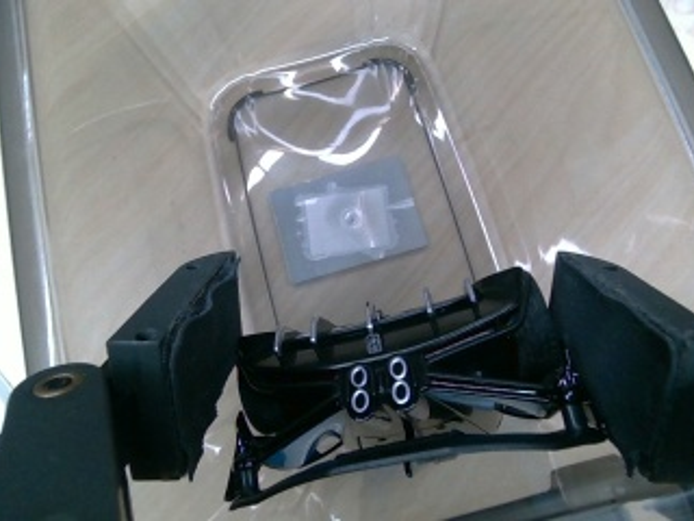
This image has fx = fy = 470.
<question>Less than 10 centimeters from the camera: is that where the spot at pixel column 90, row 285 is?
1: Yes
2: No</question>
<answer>2</answer>
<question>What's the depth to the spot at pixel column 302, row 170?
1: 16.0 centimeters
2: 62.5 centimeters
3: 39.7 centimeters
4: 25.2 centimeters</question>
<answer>4</answer>
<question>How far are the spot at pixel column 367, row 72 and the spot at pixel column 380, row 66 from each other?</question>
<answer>0.8 centimeters.</answer>
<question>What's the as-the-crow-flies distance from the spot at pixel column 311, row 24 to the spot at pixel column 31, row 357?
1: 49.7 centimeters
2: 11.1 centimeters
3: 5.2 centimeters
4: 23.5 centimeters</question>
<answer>4</answer>
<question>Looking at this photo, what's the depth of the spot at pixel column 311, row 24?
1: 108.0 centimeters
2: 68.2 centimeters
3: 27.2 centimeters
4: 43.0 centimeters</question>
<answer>3</answer>
